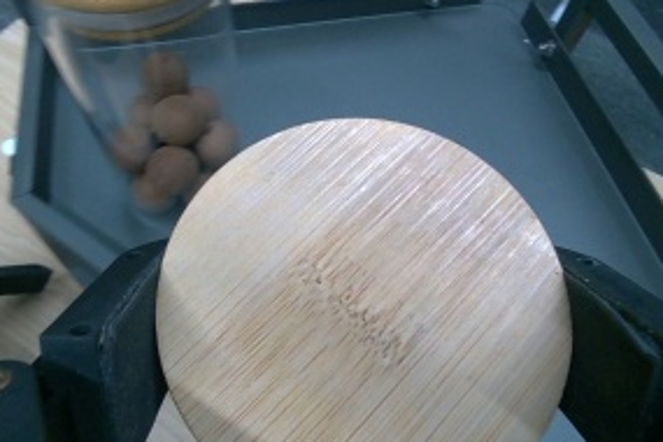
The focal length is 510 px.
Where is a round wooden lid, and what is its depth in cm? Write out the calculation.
Location: (361, 322)
Edge pixels: (159, 317), (568, 317)
Size in the image = 568 - 159 = 409 px
Real size ≈ 6.4 cm
Depth = focal length * real size / size in the image = 510 * 6.4 / 409 = 8.0 cm
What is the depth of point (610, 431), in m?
0.072
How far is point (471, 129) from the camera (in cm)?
28.1
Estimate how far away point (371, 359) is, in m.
0.076
